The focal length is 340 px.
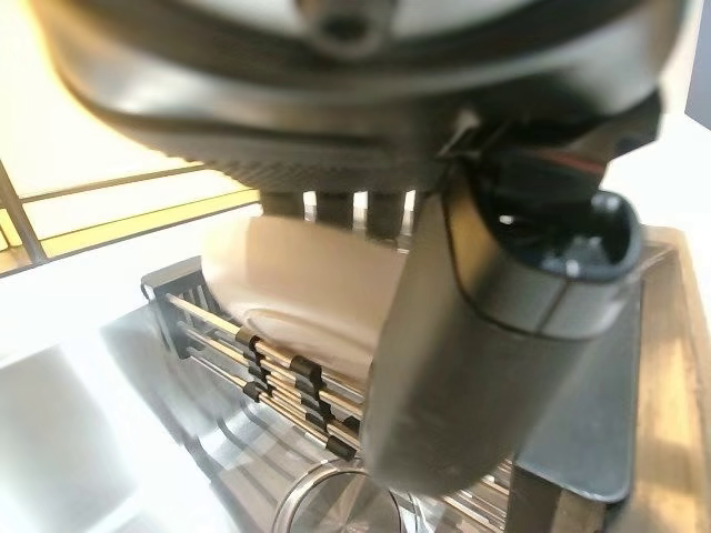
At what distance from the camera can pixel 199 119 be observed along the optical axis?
5.2 cm

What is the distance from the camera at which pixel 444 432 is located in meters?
0.07

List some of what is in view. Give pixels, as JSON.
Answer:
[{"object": "plate", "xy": [316, 279]}, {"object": "round metal ring", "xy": [334, 511]}]

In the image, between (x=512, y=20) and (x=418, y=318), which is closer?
(x=512, y=20)

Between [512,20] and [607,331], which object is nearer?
[512,20]

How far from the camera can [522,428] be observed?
0.07 m

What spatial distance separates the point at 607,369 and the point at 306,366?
116 millimetres

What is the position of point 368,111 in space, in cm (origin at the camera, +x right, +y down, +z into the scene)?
(0.0, -2.5, 5.0)

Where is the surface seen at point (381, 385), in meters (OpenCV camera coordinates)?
(0.003, 0.025, 0.082)

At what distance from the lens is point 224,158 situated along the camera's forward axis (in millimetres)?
61

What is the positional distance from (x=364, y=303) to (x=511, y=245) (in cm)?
4.7

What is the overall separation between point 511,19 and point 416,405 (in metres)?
0.07

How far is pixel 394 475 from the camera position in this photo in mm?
88

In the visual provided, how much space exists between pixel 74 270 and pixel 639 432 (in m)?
0.39

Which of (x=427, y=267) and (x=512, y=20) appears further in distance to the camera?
(x=427, y=267)

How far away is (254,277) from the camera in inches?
3.91

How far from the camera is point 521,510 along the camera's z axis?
0.10 metres

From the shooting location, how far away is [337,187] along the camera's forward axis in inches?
2.89
